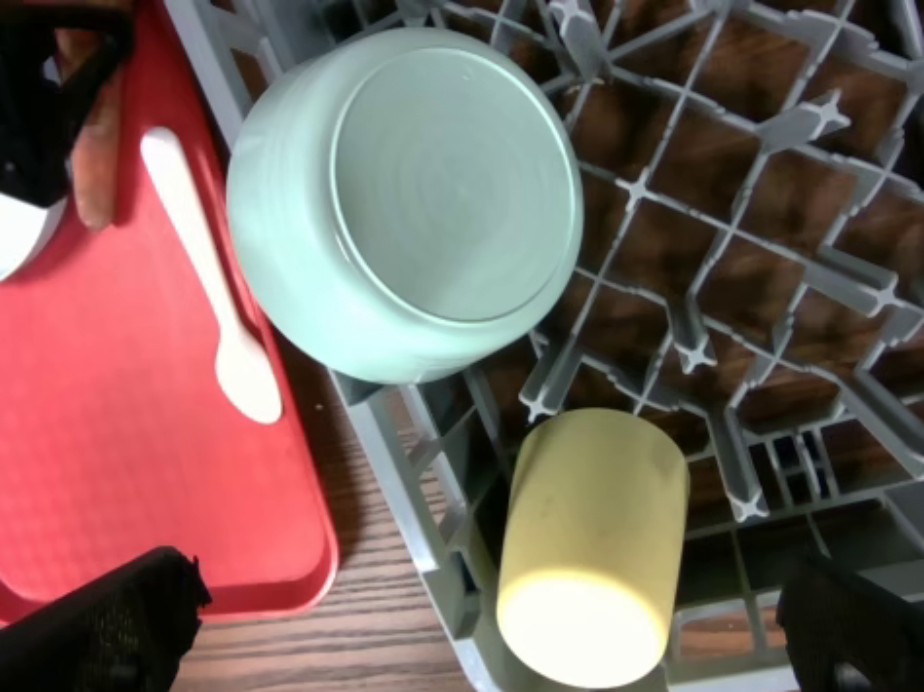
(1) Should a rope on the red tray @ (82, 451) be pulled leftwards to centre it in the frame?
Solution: no
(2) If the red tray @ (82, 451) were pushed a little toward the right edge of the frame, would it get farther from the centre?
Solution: no
